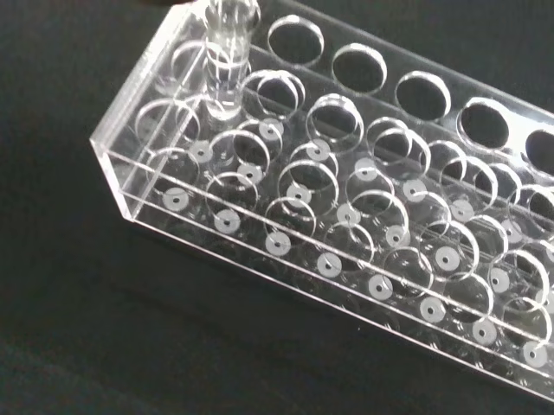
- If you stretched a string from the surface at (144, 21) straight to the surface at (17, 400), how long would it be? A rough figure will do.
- 18 cm
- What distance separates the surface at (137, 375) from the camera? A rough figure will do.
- 21 cm
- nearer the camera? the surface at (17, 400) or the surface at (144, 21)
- the surface at (17, 400)
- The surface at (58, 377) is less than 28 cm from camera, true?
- yes
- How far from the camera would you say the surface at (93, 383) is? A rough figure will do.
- 20 cm
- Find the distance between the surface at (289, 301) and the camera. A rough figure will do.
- 22 cm
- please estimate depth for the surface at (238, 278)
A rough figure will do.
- 22 cm
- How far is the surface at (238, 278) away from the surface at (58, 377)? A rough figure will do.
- 8 cm
